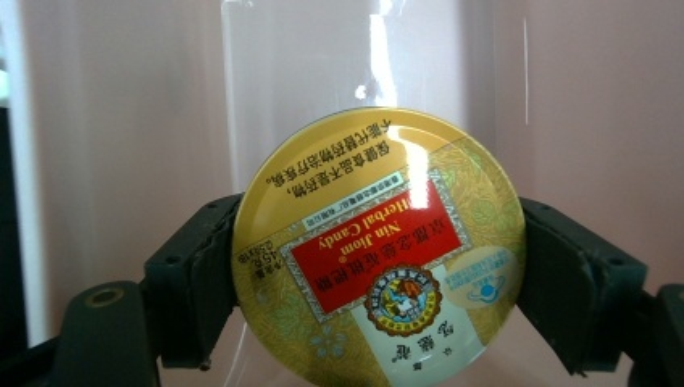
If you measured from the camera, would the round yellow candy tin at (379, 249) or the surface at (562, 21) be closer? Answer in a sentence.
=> Of the surface at (562, 21) and the round yellow candy tin at (379, 249), the one nearer the lens is the round yellow candy tin at (379, 249).
